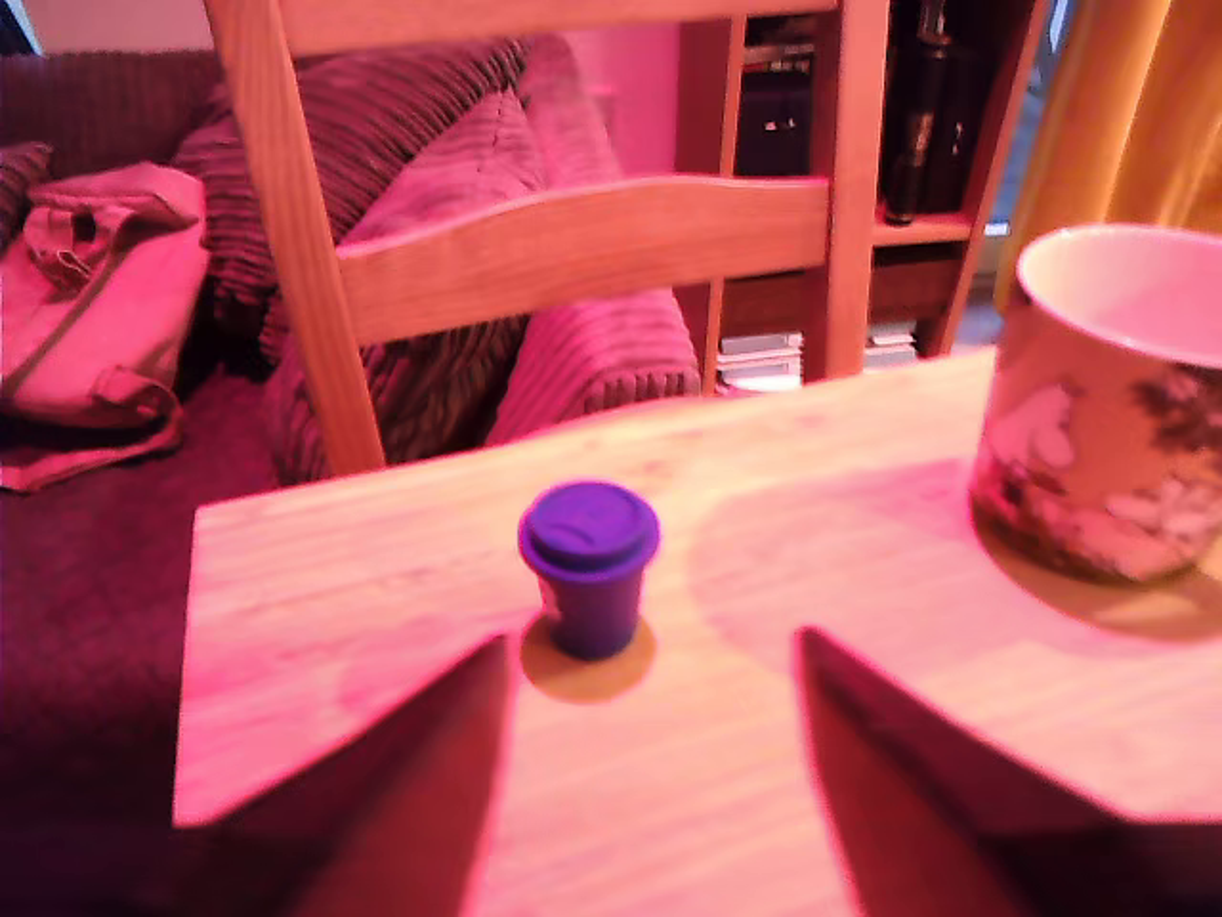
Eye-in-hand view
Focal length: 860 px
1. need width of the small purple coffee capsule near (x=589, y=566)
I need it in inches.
1.2 inches
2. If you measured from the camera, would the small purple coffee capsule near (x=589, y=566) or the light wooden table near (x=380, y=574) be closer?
The small purple coffee capsule
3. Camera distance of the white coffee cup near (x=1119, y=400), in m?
0.218 metres
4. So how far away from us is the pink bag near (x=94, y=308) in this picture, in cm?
85.4 centimetres
